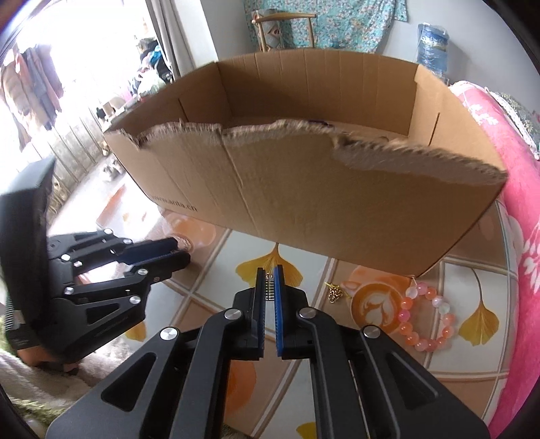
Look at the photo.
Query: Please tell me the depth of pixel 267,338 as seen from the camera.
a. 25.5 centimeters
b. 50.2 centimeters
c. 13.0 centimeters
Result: c
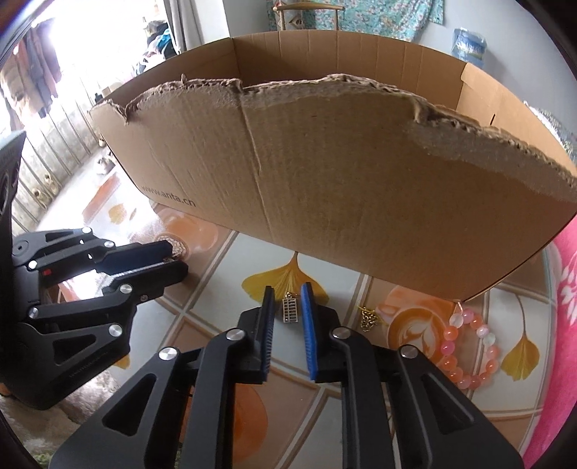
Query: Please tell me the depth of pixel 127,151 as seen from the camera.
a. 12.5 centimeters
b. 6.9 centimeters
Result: a
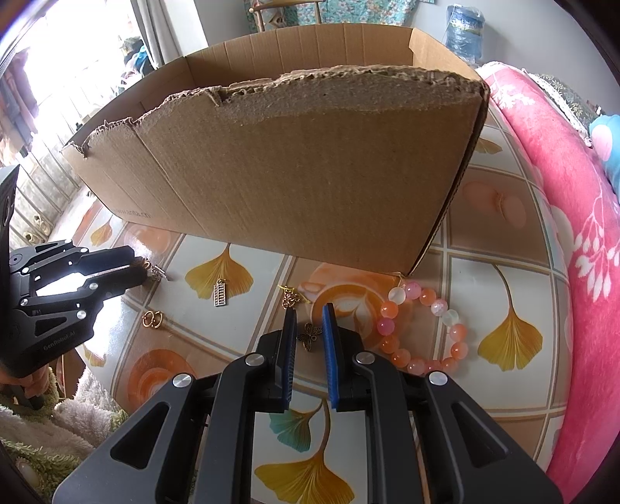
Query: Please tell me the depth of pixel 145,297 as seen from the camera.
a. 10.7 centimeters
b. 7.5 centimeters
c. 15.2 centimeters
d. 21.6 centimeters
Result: c
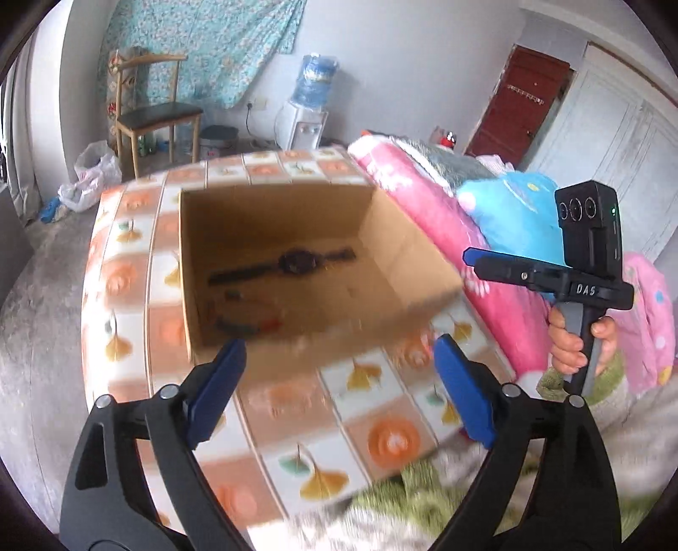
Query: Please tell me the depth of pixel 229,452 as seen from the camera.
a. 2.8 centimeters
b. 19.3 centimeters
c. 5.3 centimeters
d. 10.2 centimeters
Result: b
